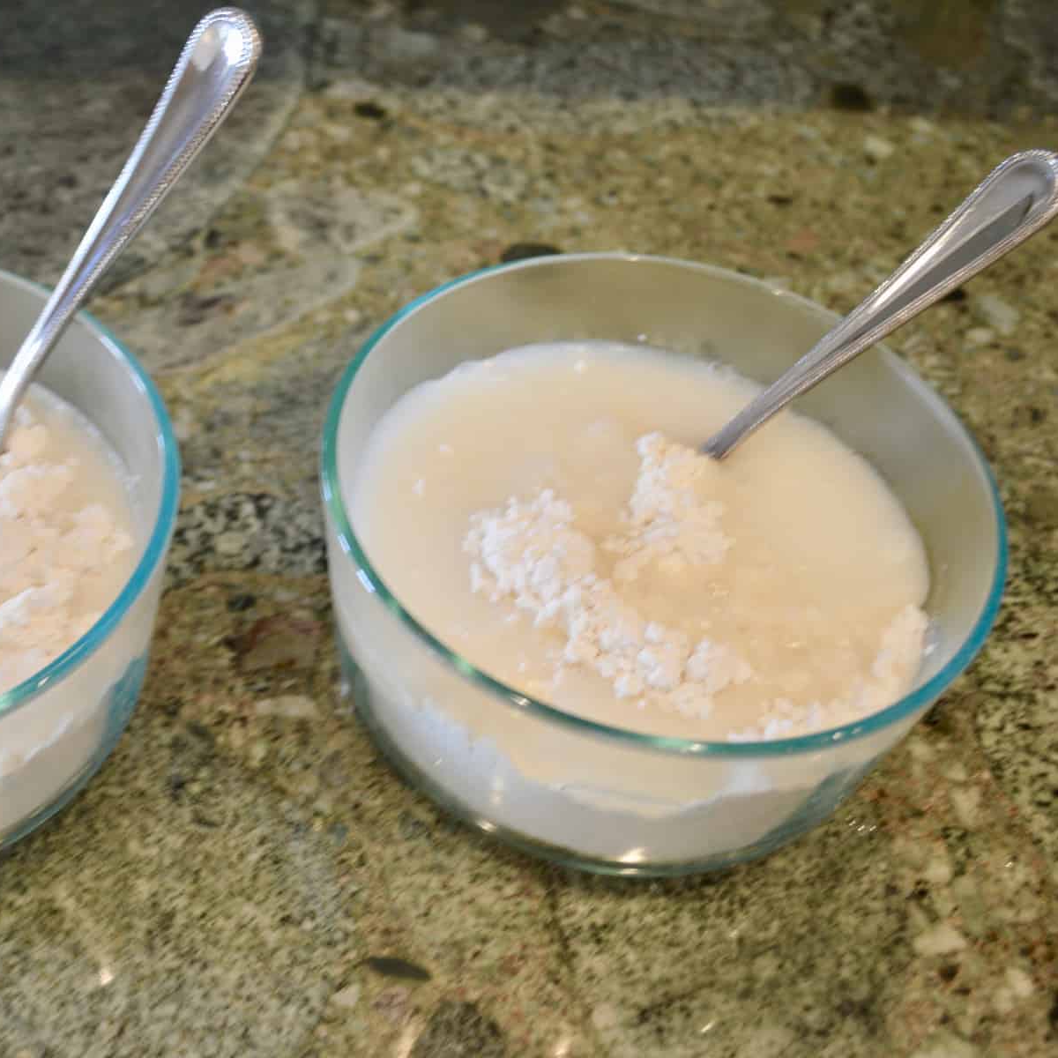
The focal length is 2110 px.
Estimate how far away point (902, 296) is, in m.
0.471
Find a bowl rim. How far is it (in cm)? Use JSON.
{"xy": [605, 729], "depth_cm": 40.9}
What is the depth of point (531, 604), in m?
0.461
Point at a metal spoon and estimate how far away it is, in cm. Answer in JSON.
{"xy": [140, 187], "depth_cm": 47.6}
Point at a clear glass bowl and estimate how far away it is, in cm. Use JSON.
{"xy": [567, 751], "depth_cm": 42.1}
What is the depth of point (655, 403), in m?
0.528
